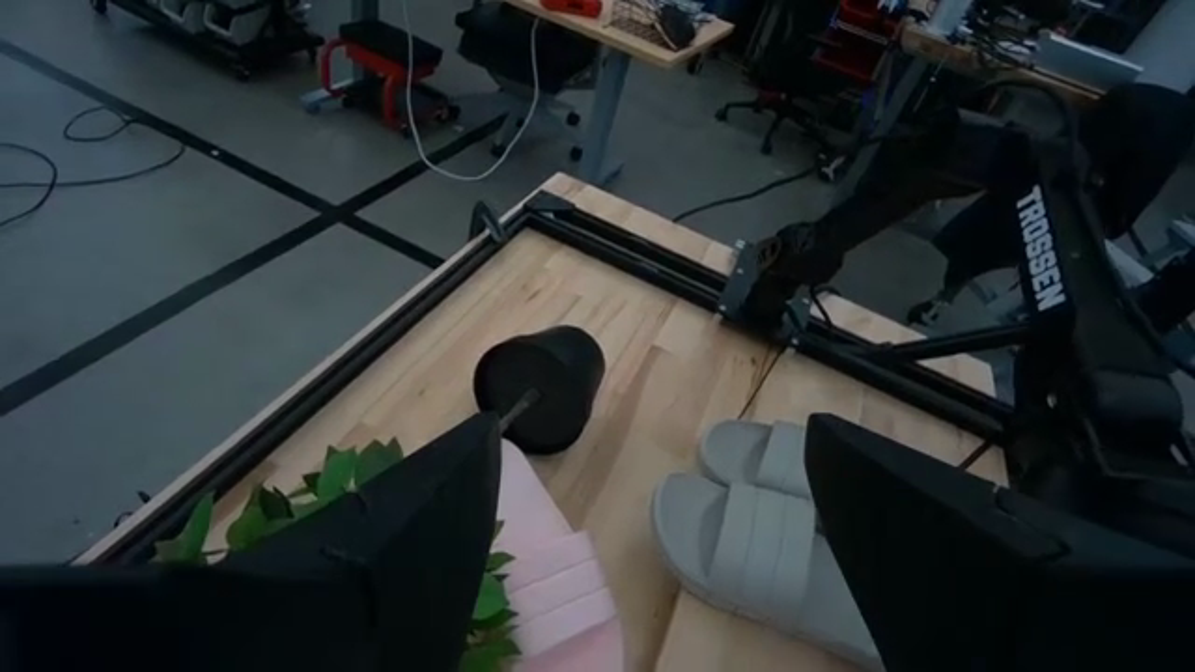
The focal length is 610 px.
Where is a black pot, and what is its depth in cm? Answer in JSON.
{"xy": [549, 363], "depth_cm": 56.3}
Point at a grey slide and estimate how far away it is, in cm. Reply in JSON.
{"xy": [749, 559], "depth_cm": 47.3}
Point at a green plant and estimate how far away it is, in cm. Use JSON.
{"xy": [271, 512], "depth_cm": 37.3}
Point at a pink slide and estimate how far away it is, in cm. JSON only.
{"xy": [562, 600], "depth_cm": 45.9}
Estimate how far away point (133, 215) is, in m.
1.928
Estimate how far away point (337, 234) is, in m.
2.103
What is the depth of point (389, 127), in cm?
273.6
